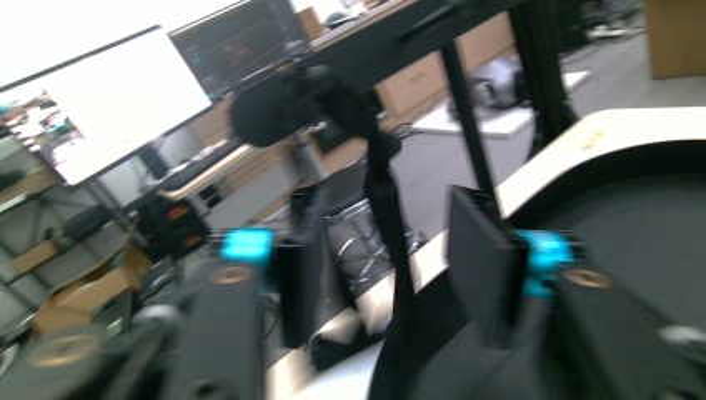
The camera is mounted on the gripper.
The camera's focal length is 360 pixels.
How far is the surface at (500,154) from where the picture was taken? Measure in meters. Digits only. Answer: 1.803
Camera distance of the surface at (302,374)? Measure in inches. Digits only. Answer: 10.8
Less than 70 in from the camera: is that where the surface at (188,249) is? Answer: no
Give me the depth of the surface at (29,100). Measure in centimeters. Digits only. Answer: 114.9
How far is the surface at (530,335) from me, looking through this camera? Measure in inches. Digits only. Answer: 8.6
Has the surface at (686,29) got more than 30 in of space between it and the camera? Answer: yes
